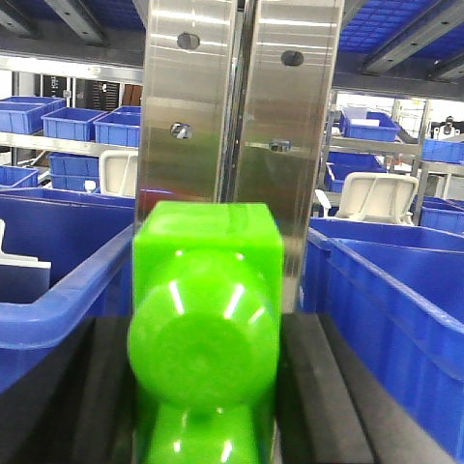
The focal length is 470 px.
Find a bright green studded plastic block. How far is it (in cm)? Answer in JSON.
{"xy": [207, 258], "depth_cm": 9.4}
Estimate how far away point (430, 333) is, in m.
0.296
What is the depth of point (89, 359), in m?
0.093
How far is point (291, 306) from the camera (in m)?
0.435
